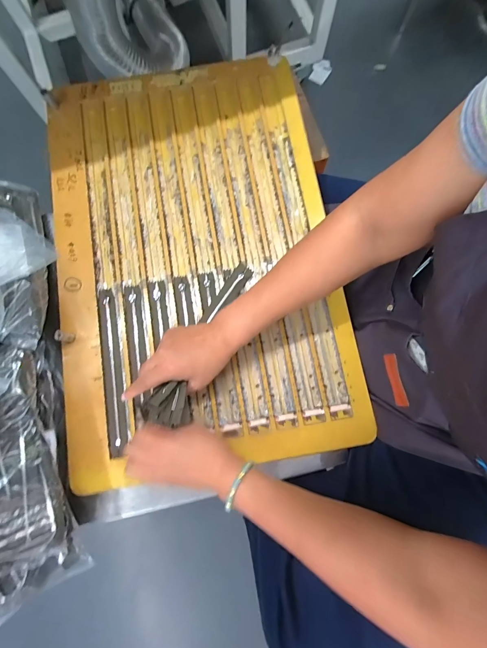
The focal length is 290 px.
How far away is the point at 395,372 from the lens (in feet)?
1.27

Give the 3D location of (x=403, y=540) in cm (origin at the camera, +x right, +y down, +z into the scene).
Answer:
(14.8, 20.0, 26.6)

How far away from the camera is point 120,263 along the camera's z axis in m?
0.48

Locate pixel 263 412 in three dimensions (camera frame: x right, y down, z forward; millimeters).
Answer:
(29, 132, 429)

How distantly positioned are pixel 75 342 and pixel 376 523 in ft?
1.52

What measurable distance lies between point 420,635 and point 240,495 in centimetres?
18.0

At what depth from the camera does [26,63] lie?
112.9 centimetres

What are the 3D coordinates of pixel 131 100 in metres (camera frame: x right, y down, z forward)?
(-0.206, -0.411, 0.530)

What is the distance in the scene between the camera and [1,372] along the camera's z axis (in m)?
0.38

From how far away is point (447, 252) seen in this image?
0.736 ft

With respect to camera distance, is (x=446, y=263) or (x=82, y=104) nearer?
(x=446, y=263)

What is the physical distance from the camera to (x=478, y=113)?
20.0 cm

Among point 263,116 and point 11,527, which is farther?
point 263,116

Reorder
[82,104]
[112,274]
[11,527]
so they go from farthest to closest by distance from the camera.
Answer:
[82,104]
[112,274]
[11,527]

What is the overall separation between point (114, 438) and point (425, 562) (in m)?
0.39

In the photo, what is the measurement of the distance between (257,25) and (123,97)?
1100mm

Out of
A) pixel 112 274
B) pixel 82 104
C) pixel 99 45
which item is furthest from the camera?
pixel 99 45

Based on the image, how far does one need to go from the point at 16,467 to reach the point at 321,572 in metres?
0.37

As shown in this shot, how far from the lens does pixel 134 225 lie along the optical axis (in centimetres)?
49.1

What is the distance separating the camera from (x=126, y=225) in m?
0.49

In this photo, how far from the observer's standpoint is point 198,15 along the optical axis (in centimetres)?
119.5

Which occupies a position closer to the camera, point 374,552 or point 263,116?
point 374,552

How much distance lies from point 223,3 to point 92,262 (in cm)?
140.6
